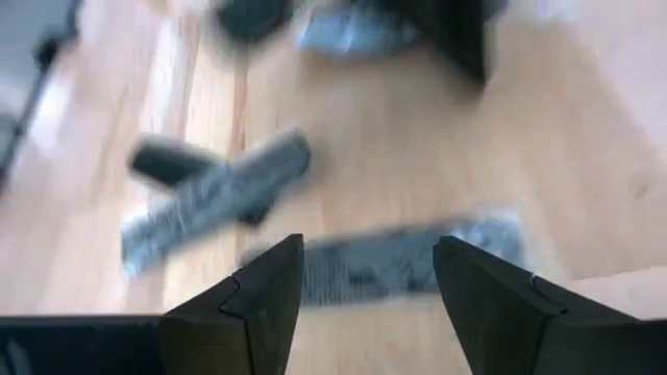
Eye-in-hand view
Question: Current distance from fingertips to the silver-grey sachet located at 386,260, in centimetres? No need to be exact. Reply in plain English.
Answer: The gap from the gripper tips to the silver-grey sachet located at 386,260 is around 5 centimetres.

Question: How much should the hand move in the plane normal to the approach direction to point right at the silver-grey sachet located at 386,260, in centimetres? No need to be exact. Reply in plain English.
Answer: The sideways and vertical offset from the gripper's axis to the silver-grey sachet located at 386,260 is 1 centimetre to the right and 3 centimetres down.

